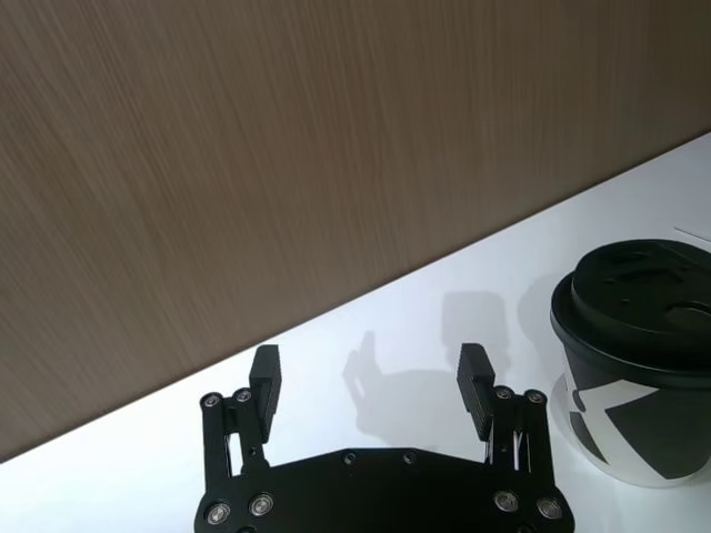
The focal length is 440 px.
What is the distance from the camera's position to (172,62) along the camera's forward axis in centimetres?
29.0

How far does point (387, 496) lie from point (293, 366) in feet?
0.851

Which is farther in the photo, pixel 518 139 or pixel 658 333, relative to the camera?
pixel 518 139

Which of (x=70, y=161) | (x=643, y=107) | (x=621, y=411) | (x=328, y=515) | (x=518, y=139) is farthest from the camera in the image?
(x=643, y=107)

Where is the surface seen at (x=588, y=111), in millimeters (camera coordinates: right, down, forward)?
(261, -176, 484)

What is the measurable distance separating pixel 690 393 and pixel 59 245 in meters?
0.369

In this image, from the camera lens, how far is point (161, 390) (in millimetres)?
369

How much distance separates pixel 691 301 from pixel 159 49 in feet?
1.076

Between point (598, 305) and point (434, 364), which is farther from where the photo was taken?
point (434, 364)

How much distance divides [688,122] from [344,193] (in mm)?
510

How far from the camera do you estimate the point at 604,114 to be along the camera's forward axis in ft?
1.636

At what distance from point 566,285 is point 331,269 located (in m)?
0.230

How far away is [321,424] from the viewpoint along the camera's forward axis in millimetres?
304

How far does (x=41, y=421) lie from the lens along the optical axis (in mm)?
340

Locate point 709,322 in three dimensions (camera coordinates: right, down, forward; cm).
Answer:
(14.1, 2.1, 17.2)

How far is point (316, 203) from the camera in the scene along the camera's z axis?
0.377 m

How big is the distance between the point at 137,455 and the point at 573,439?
0.964 ft

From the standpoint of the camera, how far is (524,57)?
0.417 meters

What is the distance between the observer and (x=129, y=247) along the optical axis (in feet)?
1.055

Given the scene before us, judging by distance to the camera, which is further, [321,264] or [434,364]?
[321,264]

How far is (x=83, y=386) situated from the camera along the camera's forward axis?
1.131ft

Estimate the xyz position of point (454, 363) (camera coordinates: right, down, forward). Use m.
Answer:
(0.075, 0.071, 0.327)

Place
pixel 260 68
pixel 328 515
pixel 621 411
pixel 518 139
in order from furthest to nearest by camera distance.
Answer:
pixel 518 139
pixel 260 68
pixel 621 411
pixel 328 515
